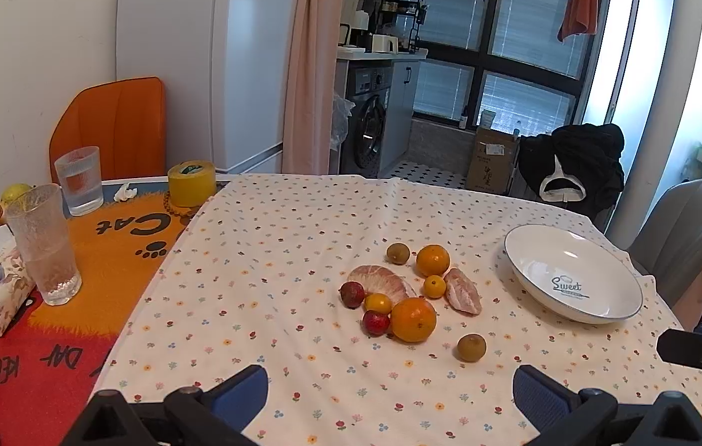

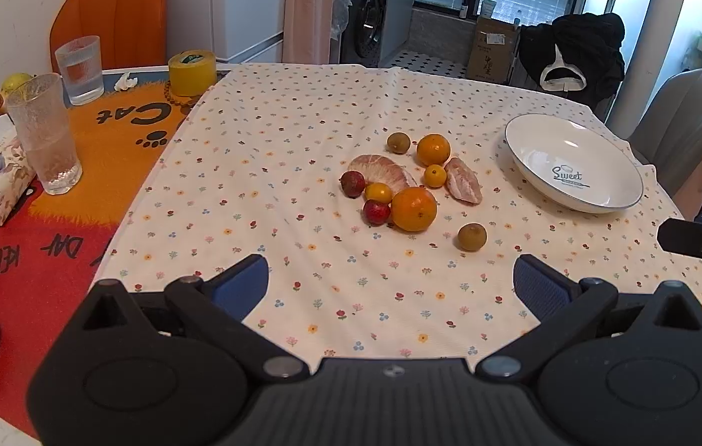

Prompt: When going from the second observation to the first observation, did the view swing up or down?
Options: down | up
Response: up

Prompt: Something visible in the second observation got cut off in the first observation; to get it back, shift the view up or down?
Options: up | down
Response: down

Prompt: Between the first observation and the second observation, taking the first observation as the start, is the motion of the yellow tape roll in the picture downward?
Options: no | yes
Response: no

